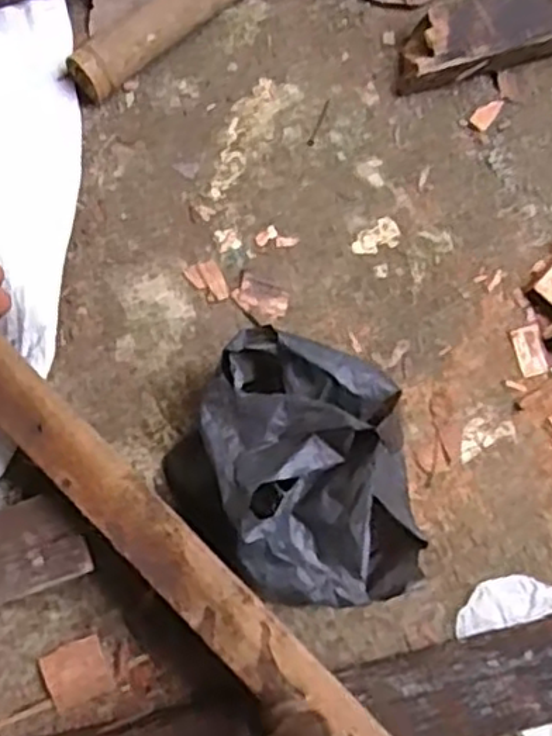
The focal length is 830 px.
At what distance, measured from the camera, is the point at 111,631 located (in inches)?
25.43

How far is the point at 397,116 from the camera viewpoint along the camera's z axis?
2.455ft

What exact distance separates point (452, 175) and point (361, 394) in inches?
10.07

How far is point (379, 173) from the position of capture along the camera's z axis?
73.5 cm

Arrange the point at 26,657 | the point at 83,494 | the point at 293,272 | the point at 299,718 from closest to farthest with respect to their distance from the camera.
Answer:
the point at 299,718 → the point at 83,494 → the point at 26,657 → the point at 293,272

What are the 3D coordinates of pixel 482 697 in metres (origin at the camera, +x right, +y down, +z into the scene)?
(0.140, 0.227, 0.645)

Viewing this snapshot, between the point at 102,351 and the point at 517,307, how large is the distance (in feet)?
1.15

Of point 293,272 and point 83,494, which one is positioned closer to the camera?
point 83,494

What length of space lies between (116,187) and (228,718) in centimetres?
41.7

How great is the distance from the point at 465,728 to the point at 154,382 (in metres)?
0.33

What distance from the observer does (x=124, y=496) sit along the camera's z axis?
1.843 feet

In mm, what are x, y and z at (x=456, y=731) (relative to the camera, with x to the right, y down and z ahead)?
(121, 250, 642)

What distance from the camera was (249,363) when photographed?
0.64 meters

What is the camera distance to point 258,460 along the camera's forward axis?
59.1cm

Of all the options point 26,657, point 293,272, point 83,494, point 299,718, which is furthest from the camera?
point 293,272

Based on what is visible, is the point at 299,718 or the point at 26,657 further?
the point at 26,657

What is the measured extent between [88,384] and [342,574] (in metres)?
0.24

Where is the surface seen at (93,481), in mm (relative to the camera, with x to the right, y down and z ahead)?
(-124, 76, 561)

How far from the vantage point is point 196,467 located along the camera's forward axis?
643 mm

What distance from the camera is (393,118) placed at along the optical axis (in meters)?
0.75

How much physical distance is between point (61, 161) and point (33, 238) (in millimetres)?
84

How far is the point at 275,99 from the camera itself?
2.404ft

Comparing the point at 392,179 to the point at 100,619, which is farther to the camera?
the point at 392,179
